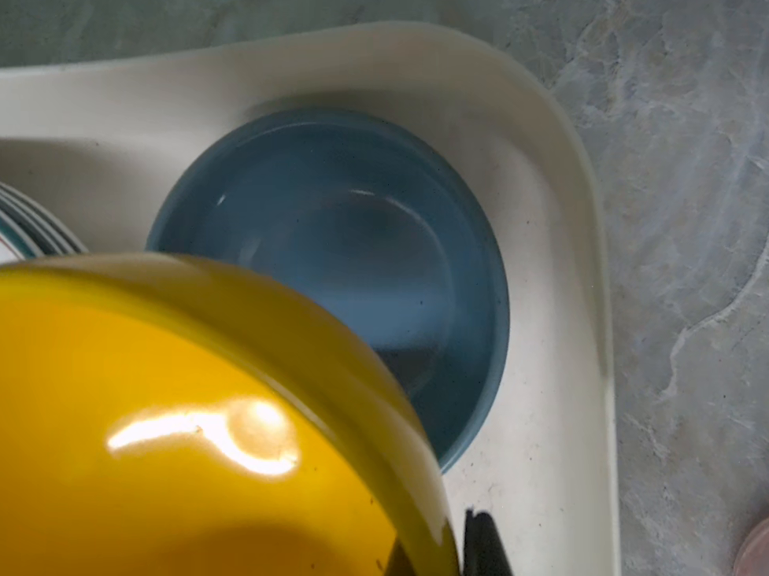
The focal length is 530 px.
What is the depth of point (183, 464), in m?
0.124
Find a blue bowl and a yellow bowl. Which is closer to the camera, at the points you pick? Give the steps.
Blue bowl: at (321, 197), depth ≈ 18.0 cm
Yellow bowl: at (105, 472), depth ≈ 11.9 cm
Compare the depths: 11.9 < 18.0
Answer: yellow bowl
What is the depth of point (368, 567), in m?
0.116
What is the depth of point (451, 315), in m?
0.175
